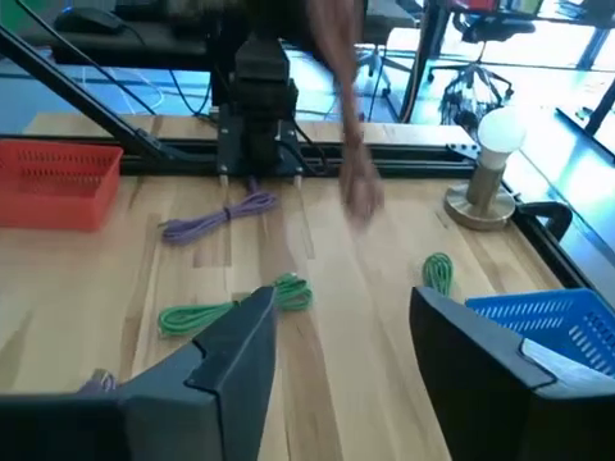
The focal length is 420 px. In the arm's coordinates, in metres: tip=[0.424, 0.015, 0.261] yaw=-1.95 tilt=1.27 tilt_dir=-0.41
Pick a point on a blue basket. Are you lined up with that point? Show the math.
Blue basket: at (565, 319)
Spot straight below the gripper: below the image
Error right in the image ≈ 0.283 m
Error up in the image ≈ 0.215 m
Image right, in the arm's axes = (cos(yaw), sin(yaw)) = (cos(-1.95), sin(-1.95)) = (-0.370, -0.929)
Image up, in the arm's axes = (-sin(yaw), cos(yaw)) = (0.929, -0.370)
Move = error right · image right + error up · image up = 0.283 · (-0.370, -0.929) + 0.215 · (0.929, -0.370) = (0.095, -0.342) m
Target = tip + move = (0.424, 0.015) + (0.095, -0.342) = (0.519, -0.327) m
Distance to move = √(0.095² + (-0.342)²) = 0.355 m
Lined up (within 0.02 m)? 0.355 ≥ 0.02, so no
